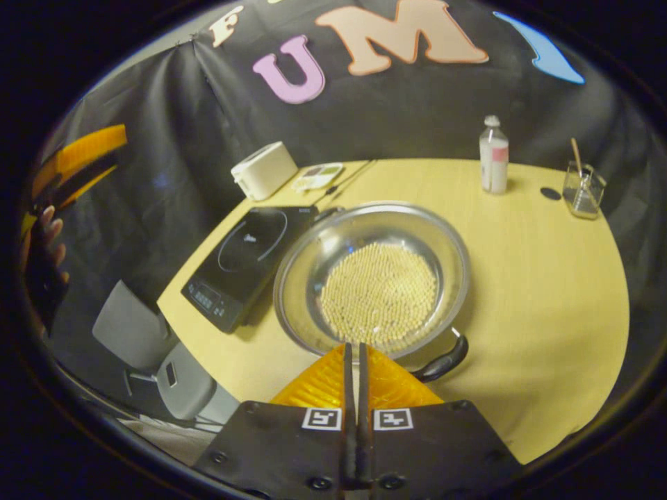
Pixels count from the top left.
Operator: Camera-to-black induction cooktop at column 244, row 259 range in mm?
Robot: 368
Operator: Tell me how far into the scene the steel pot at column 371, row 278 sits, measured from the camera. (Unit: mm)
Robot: 308
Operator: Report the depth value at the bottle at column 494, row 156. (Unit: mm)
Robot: 305
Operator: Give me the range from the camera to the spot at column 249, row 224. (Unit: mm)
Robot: 455
